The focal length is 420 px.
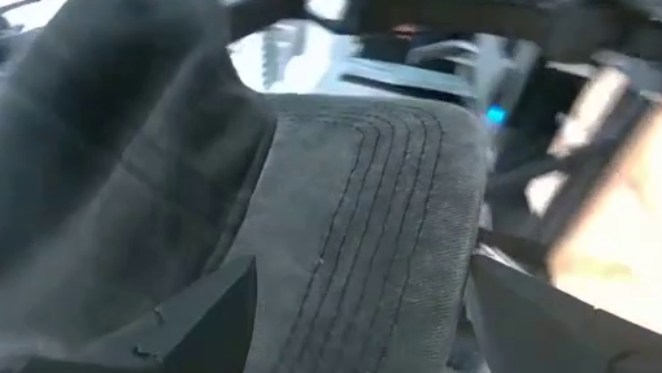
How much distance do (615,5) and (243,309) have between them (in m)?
0.583

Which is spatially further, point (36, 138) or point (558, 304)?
point (36, 138)

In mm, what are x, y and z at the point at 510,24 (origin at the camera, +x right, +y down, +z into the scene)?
(207, -186, 488)

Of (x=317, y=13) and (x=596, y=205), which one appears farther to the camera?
(x=596, y=205)

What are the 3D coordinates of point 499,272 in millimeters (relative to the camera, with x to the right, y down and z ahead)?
(38, 19, 93)

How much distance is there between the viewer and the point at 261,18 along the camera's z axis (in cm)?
43.1

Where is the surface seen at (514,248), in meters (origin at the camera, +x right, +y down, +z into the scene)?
(0.312, 0.106, 0.710)

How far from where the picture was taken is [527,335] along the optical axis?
0.259 ft

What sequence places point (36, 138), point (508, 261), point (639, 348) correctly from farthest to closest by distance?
point (508, 261)
point (36, 138)
point (639, 348)

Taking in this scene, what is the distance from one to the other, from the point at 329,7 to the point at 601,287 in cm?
49.2

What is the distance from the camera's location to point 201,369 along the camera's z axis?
0.067 meters

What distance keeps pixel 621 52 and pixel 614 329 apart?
1.929 feet

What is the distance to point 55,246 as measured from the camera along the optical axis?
0.456 ft

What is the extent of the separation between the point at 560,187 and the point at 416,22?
40.1 centimetres

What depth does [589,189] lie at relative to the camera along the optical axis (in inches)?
24.42

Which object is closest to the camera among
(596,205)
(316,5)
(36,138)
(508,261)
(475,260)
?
(475,260)

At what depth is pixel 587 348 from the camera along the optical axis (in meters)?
0.064

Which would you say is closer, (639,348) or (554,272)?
(639,348)

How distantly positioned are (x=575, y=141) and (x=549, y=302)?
73.2cm

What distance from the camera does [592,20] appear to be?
49.6 cm

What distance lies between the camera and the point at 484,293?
0.312 feet

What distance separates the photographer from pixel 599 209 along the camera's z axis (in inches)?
23.44

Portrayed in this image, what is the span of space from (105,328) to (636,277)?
1.835ft
